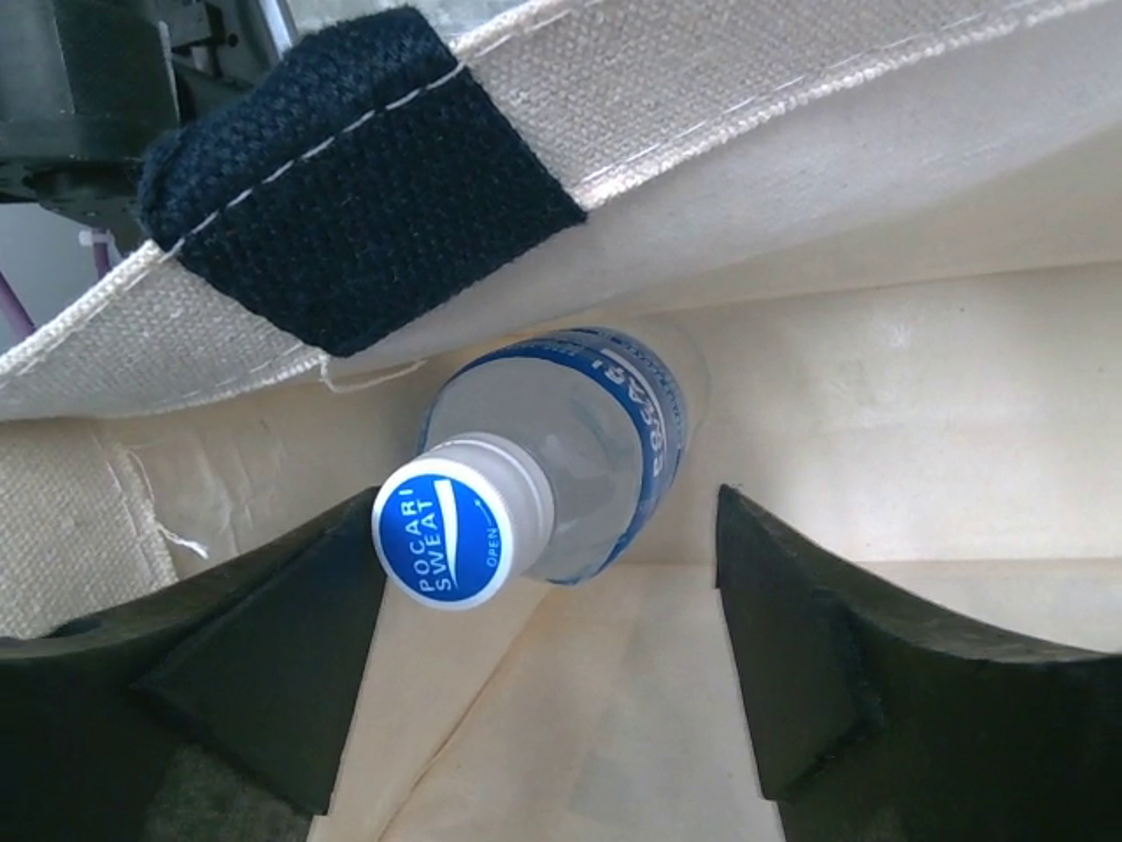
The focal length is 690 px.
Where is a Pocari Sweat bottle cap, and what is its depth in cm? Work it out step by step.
Pixel: (465, 513)
Edges: (386, 571), (541, 468)
Span in pixels = √((541 - 386)² + (571 - 468)²) = 186 px
Actual span ≈ 3.5 cm
Distance = focal length · actual span / span in pixels = 690 · 3.5 / 186 = 13.0 cm
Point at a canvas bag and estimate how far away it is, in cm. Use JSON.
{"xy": [905, 420], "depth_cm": 28.9}
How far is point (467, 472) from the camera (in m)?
0.120
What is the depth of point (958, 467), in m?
0.286
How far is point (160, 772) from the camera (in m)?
0.068
